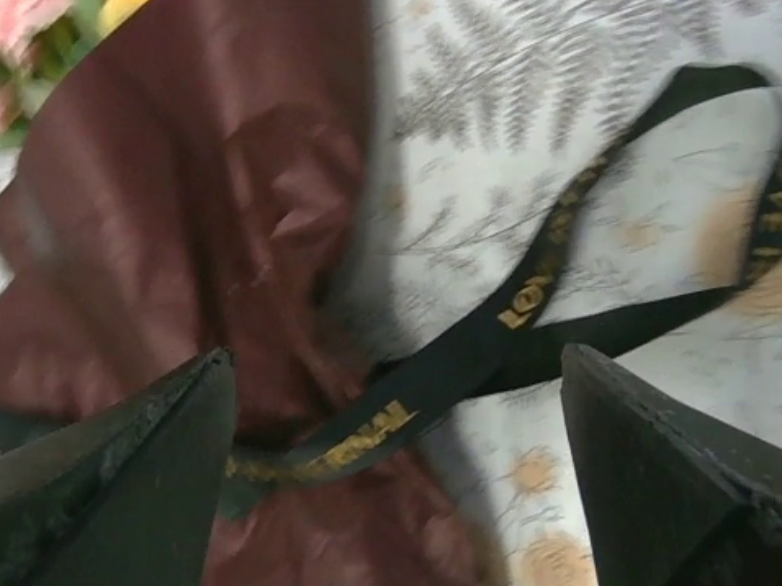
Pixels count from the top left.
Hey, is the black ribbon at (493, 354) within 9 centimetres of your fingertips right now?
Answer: No.
